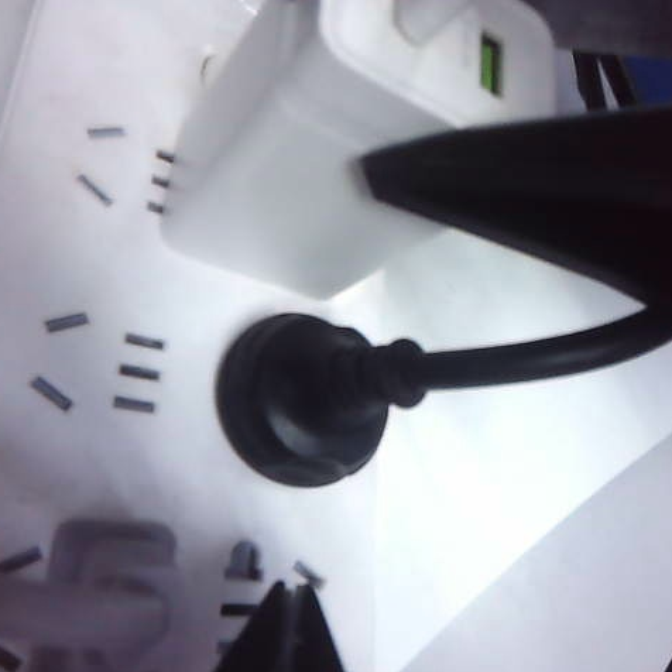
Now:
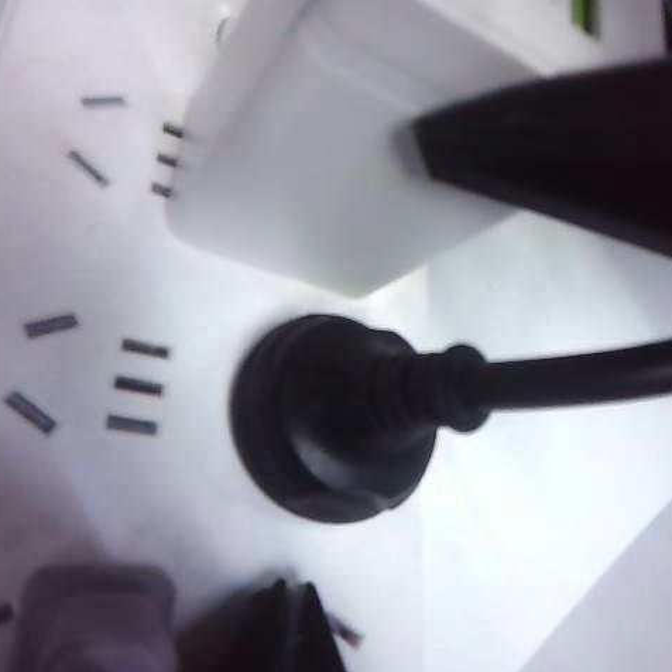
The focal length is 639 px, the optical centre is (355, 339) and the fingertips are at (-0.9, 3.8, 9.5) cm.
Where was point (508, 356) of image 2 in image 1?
[444, 348]
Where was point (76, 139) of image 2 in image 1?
[84, 165]
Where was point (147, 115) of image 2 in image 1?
[143, 143]
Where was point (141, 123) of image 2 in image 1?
[138, 150]
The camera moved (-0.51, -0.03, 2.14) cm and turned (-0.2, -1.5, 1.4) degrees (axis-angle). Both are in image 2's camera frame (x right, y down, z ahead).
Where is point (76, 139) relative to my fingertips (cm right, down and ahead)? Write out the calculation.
Match in image 1: (84, 165)
Lens distortion: small
With the camera's turn undone = (84, 165) rotated by (0.2, 1.5, -1.4) degrees = (99, 171)
Disparity in y = 171 - 139 = 32 px
Pixels from centre = 171 - 339 = -168 px
Depth = (focal length * move down - pixels from centre * move ahead) / disparity = (639 * (-0.03) - (-168) * 2.14) / 32 = (-19.17 - (-359.52)) / 32 = 340.35 / 32 = 10.6 cm
Right of the camera = (x - centre x) * depth / focal length = (76 - 355) * 10.6 / 639 = -4.6 cm
Down from the camera = (y - centre y) * depth / focal length = (139 - 339) * 10.6 / 639 = -3.3 cm
Offset = (right, down, depth) - fingertips = (-4.6, -3.3, 10.6) - (-0.9, 3.8, 9.5) = (-3.7, -7.1, 1.1) cm
Would closing now pinch that exact spot? no
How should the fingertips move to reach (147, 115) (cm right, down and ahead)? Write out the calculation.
Match in image 1: (143, 143)
Lens distortion: small
With the camera's turn undone = (143, 143) rotated by (0.2, 1.5, -1.4) degrees = (157, 147)
Disparity in y = 147 - 115 = 32 px
Pixels from centre = 147 - 339 = -192 px
Depth = (focal length * move down - pixels from centre * move ahead) / disparity = (639 * (-0.03) - (-192) * 2.14) / 32 = (-19.17 - (-410.88)) / 32 = 391.71 / 32 = 12.2 cm
Right of the camera = (x - centre x) * depth / focal length = (147 - 355) * 12.2 / 639 = -4.0 cm
Down from the camera = (y - centre y) * depth / focal length = (115 - 339) * 12.2 / 639 = -4.3 cm
Offset = (right, down, depth) - fingertips = (-4.0, -4.3, 12.2) - (-0.9, 3.8, 9.5) = (-3.1, -8.1, 2.7) cm
Would closing now pinch that exact spot? no
